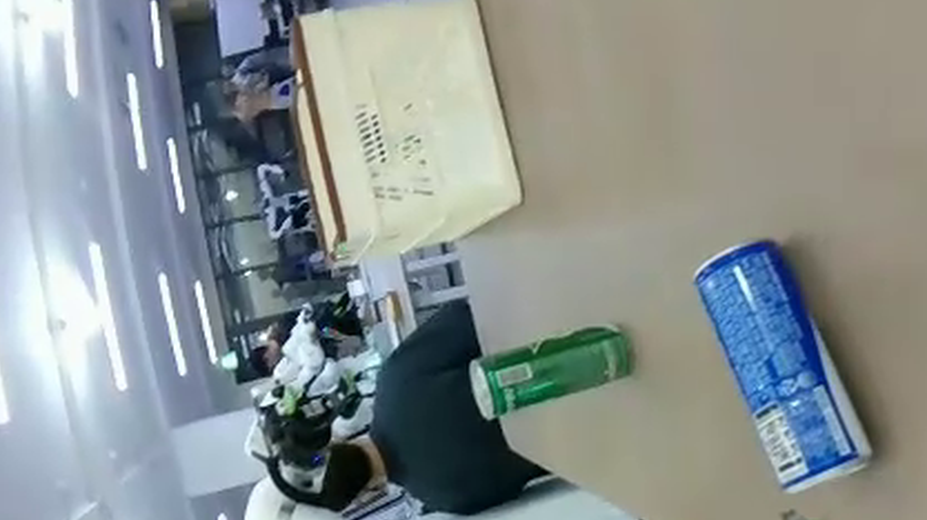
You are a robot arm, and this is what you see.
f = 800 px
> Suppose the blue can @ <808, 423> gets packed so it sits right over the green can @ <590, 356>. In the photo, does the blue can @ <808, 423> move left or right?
left
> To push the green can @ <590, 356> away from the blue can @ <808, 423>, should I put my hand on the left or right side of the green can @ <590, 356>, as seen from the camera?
right
